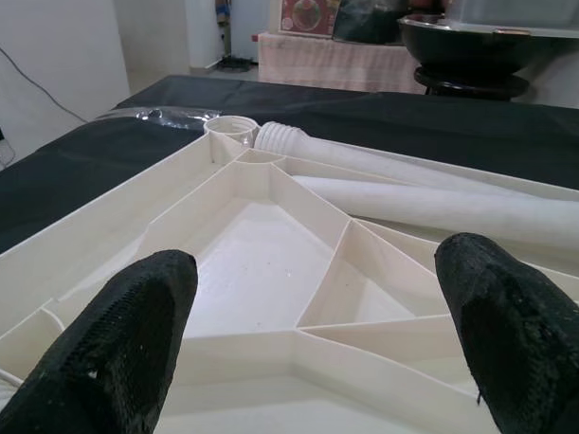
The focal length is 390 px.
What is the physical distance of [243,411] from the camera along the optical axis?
0.558 feet

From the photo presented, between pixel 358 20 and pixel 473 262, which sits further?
pixel 358 20

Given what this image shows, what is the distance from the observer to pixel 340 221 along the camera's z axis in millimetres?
261

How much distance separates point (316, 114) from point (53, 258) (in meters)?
0.383

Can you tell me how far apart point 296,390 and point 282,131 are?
22.2cm

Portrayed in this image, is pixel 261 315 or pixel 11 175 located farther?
pixel 11 175

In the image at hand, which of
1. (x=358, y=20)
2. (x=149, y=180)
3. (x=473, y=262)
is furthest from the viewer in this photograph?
(x=358, y=20)

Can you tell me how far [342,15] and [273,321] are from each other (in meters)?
1.081

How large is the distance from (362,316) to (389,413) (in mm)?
57

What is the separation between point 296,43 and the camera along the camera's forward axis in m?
1.130

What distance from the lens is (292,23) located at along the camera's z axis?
113.4cm

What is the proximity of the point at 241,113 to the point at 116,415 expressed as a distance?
474mm

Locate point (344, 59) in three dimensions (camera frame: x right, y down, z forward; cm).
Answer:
(15.9, -45.9, 113.4)

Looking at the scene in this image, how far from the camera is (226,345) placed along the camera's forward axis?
0.173m

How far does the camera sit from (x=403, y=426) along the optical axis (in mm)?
166

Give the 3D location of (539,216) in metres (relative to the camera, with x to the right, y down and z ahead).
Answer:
(0.153, 0.000, 0.240)

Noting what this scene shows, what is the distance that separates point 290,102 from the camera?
56.3 cm

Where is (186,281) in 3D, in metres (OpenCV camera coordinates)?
(-0.025, 0.016, 0.094)

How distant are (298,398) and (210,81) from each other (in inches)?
23.14

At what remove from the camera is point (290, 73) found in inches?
46.34

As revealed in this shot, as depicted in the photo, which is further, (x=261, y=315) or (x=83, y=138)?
(x=83, y=138)

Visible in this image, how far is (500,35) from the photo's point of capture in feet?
2.568

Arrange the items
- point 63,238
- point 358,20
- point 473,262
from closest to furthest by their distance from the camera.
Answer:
point 473,262, point 63,238, point 358,20
